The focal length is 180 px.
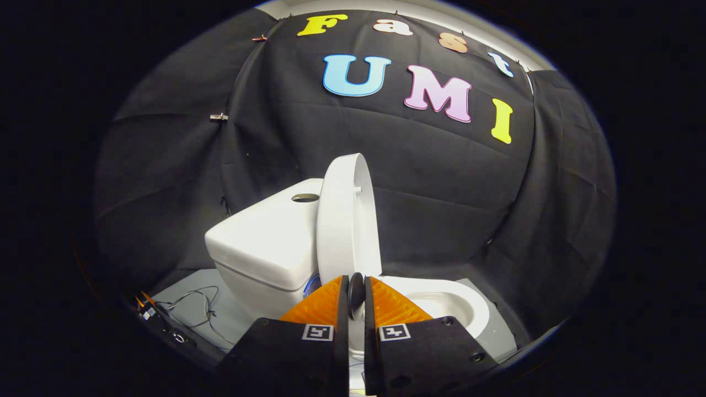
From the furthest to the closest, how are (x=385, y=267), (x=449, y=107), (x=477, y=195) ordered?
(x=385, y=267)
(x=477, y=195)
(x=449, y=107)

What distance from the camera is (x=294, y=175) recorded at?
2.951 ft

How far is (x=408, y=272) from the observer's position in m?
1.111

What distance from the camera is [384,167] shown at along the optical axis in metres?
0.839

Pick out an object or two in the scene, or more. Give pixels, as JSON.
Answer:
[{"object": "grey floor", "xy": [498, 336]}]

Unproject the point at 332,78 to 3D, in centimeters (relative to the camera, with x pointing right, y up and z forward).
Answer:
(-12.9, 70.7, 67.1)

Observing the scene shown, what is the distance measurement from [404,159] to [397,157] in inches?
1.36

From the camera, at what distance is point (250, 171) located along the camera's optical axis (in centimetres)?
90.4

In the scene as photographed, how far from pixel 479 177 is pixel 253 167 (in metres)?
1.278

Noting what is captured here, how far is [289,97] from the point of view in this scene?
720 millimetres

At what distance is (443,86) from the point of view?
638mm

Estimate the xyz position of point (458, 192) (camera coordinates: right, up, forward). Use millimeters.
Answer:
(541, 52, 847)

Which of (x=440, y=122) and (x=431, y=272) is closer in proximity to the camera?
(x=440, y=122)

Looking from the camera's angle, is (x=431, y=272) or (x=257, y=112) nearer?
(x=257, y=112)

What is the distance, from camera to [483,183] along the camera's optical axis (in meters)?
0.804

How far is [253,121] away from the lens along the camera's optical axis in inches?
30.09

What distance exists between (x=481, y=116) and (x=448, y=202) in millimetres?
597

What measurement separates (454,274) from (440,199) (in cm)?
75.0
